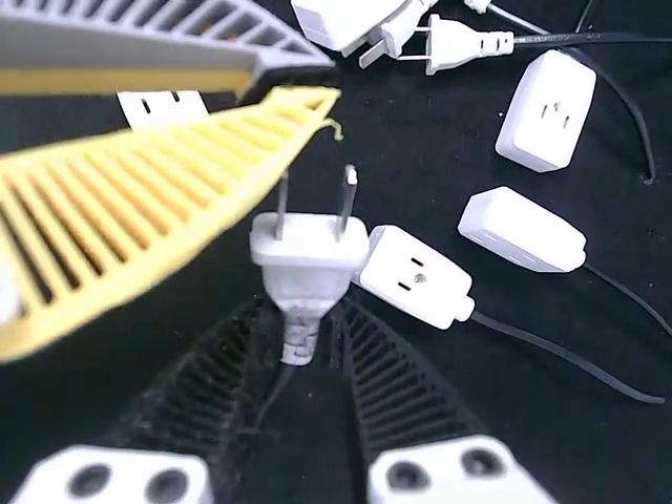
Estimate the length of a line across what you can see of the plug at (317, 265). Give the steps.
Real size ≈ 2.5 cm
Endpoints: (263, 275), (365, 257)
Size in the image = sqrt((365 - 263)^2 + (275 - 257)^2) = 104 px
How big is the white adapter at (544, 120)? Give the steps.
Real size ≈ 5.3 cm
Endpoints: (527, 167), (569, 56)
Size in the image = sqrt((569 - 527)^2 + (167 - 56)^2) = 119 px
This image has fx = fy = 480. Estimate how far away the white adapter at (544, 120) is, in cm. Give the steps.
Distance from the camera = focal length * real size / size in the image = 480 * 5.3 / 119 = 21.4 cm
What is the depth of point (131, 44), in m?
0.072
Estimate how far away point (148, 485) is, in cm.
6.2
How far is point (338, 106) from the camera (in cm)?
21.8
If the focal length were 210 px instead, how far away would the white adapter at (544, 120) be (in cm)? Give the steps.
Distance from the camera = focal length * real size / size in the image = 210 * 5.3 / 119 = 9.4 cm
